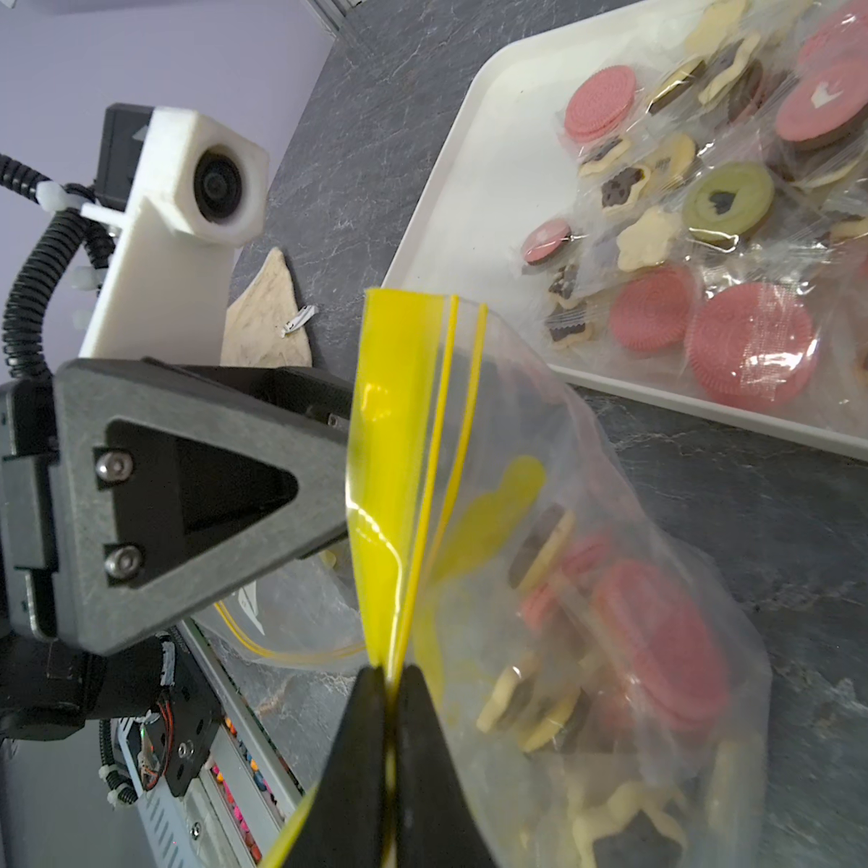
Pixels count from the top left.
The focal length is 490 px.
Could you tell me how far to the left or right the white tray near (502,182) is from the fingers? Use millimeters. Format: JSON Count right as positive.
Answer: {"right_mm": 84}
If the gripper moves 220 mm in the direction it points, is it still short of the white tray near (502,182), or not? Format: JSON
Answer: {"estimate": true}
